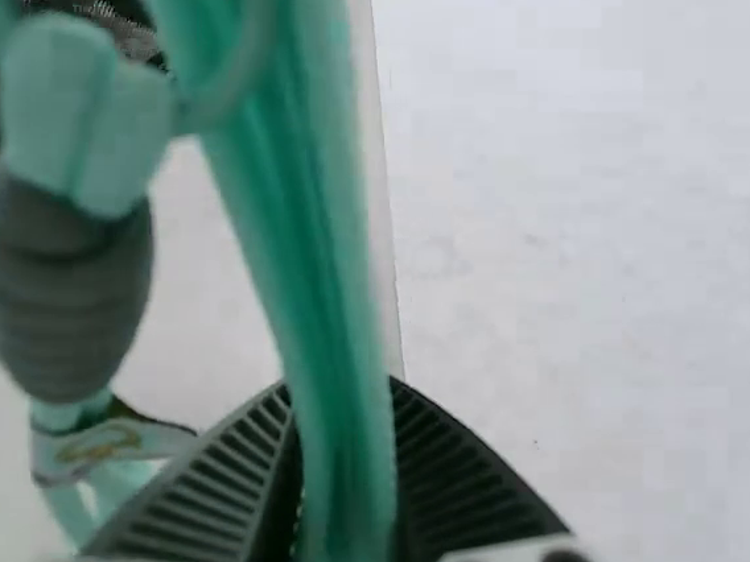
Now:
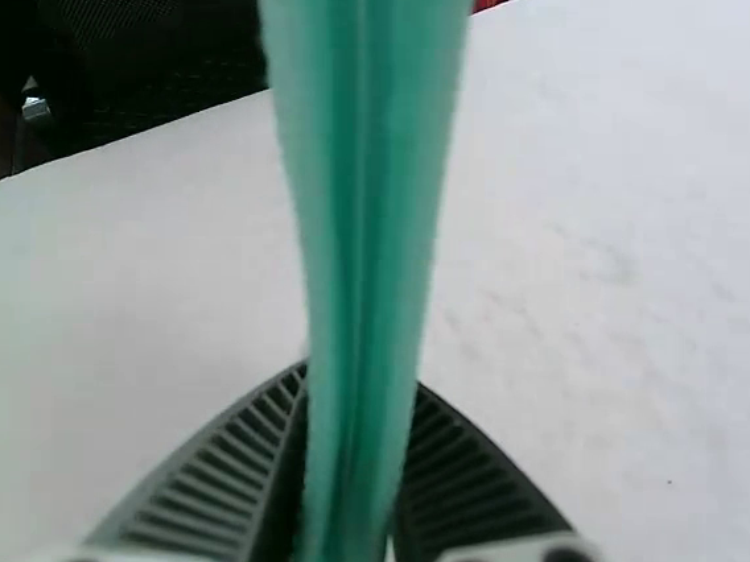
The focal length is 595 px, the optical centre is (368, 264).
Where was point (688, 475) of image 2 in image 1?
[555, 455]
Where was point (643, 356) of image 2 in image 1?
[496, 357]
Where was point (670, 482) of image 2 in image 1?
[541, 467]
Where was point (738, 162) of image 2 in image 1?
[538, 158]
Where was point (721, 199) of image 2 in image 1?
[531, 195]
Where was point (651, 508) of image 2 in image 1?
hidden
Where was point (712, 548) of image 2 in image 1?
[589, 517]
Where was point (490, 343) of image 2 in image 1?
hidden
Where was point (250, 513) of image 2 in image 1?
on the gripper
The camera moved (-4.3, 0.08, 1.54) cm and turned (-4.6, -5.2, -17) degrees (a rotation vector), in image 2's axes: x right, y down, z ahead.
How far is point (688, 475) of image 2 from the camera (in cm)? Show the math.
Same point in image 1: (555, 455)
Lens distortion: small
With the camera's turn undone = (555, 455) rotated by (4.6, 5.2, 17) degrees = (552, 463)
Disparity in x = 552 - 688 = -136 px
Pixels from centre = 552 - 368 = 184 px
Depth = (focal length × move right - pixels from centre × move ahead) / disparity = (595 × (-4.3) - 184 × 1.54) / (-136) = (-2558.5 - 283.36) / (-136) = -2841.86 / (-136) = 20.9 cm
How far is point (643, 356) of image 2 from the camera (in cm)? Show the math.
Same point in image 1: (496, 357)
Lens distortion: small
With the camera's turn undone = (496, 357) rotated by (4.6, 5.2, 17) degrees = (525, 352)
Disparity in x = 525 - 643 = -118 px
Pixels from centre = 525 - 368 = 157 px
Depth = (focal length × move right - pixels from centre × move ahead) / disparity = (595 × (-4.3) - 157 × 1.54) / (-118) = (-2558.5 - 241.78) / (-118) = -2800.28 / (-118) = 23.7 cm
